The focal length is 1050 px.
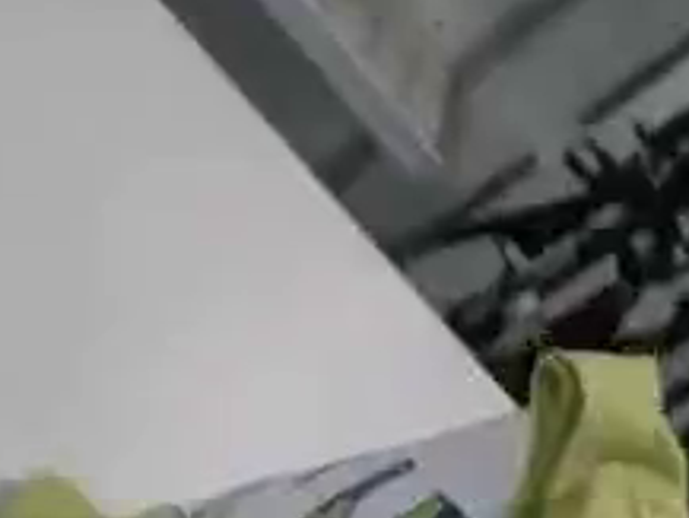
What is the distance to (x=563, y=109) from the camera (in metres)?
1.01

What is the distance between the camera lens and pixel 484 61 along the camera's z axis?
1324 millimetres

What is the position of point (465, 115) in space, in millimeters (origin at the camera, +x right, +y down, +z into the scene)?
(138, -158, 1191)

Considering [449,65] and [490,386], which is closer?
[490,386]

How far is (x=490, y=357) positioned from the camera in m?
1.25

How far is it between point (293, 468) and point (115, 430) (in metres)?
0.10

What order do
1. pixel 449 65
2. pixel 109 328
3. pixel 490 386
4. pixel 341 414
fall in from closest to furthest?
pixel 109 328
pixel 341 414
pixel 490 386
pixel 449 65

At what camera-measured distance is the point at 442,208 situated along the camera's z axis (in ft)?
3.39

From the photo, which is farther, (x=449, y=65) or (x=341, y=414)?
(x=449, y=65)

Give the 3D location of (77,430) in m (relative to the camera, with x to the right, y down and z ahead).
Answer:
(-0.087, 0.058, 0.369)

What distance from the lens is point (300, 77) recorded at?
1.43 m

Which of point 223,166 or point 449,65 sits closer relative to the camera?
point 223,166

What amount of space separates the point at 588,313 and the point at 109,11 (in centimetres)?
75.4

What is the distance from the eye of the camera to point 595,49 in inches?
42.97

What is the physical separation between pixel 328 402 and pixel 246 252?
8.5 centimetres

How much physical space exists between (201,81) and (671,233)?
756 mm

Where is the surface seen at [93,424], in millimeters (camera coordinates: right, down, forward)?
(-84, 58, 378)

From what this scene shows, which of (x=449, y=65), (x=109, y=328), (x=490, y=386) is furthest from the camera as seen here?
(x=449, y=65)

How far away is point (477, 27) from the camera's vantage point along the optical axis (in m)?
1.43

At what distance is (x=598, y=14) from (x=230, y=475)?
895 millimetres

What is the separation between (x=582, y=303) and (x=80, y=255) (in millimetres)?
853

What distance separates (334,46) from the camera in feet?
3.52

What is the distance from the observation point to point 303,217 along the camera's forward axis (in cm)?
61.2
